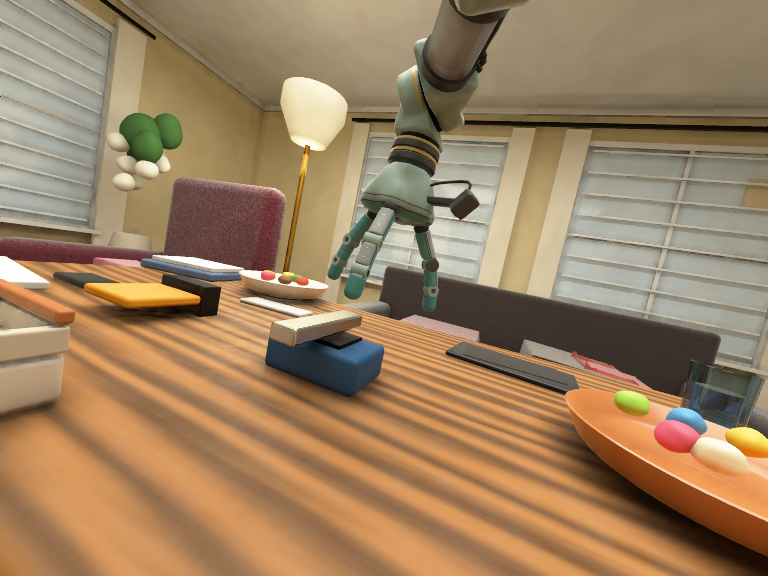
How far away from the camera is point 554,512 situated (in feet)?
0.787

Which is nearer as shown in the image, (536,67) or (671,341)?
(671,341)

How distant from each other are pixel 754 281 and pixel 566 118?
1.993 m

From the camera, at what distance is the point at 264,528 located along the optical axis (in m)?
0.178

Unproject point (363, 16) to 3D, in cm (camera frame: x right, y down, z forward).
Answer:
(-15.1, -200.6, 216.6)

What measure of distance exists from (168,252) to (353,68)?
2.325 m

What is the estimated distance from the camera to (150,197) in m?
2.972

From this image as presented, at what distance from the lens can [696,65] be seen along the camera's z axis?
6.584 feet

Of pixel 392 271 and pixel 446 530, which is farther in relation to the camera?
pixel 392 271

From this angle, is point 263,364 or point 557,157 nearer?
point 263,364

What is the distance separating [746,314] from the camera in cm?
230.5

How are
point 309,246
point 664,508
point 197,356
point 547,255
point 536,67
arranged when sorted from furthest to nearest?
point 309,246 > point 547,255 > point 536,67 > point 197,356 > point 664,508

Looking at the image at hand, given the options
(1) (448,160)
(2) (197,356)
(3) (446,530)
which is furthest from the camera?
(1) (448,160)

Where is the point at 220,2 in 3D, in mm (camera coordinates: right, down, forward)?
(-1289, -2251, 2312)

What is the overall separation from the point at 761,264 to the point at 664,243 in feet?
2.075

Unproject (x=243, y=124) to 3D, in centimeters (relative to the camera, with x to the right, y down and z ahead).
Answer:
(-179.8, -209.3, 375.2)

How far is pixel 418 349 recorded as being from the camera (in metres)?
0.649

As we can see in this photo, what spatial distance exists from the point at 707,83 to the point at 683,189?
2.433 feet

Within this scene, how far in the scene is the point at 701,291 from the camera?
2398 millimetres

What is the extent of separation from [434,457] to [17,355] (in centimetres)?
34.5

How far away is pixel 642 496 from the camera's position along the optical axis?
0.936 ft

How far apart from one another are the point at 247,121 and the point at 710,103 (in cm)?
464.6

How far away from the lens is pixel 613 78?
2267 mm
